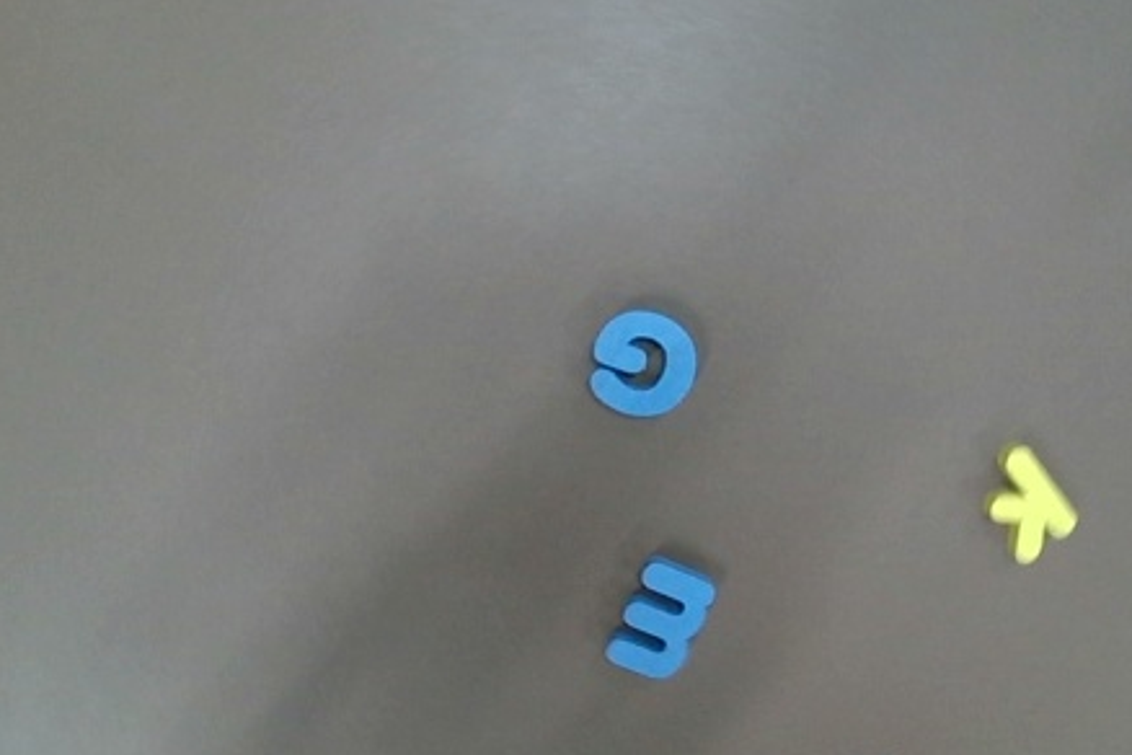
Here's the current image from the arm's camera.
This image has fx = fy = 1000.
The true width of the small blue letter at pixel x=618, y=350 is 0.030 m.
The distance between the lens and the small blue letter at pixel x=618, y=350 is 0.287 m.
